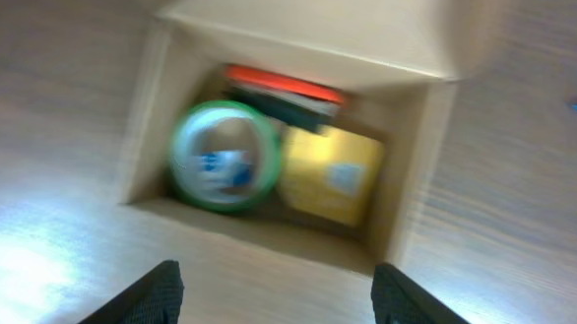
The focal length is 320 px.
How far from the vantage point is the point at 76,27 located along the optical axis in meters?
0.32

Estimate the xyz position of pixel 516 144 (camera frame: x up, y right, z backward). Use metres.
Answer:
(0.016, 0.206, -0.293)

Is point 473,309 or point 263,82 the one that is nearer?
point 263,82

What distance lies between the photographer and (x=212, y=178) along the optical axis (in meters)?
0.27

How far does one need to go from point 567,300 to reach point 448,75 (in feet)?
0.83

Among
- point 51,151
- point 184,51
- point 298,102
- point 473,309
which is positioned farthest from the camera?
point 51,151

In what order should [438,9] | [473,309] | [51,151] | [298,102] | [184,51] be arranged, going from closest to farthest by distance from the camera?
1. [438,9]
2. [184,51]
3. [298,102]
4. [473,309]
5. [51,151]

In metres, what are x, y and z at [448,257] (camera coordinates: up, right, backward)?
(-0.089, 0.148, -0.301)

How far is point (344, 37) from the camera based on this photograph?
0.20m

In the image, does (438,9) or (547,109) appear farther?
(547,109)

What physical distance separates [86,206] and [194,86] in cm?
17.5

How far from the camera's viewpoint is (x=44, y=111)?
32.2 centimetres

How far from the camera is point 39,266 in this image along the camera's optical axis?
0.33 m

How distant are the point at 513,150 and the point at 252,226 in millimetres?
243

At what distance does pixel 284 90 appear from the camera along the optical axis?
0.28 m

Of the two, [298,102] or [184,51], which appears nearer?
[184,51]

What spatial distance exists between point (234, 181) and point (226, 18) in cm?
13.6

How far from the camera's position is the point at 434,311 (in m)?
0.07

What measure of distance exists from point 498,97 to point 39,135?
45.3cm

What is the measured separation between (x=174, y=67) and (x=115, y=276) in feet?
0.75

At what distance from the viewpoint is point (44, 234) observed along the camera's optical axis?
1.075 ft

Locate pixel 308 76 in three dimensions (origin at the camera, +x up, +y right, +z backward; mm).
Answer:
(73, 17, -271)

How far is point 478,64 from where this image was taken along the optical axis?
0.960ft
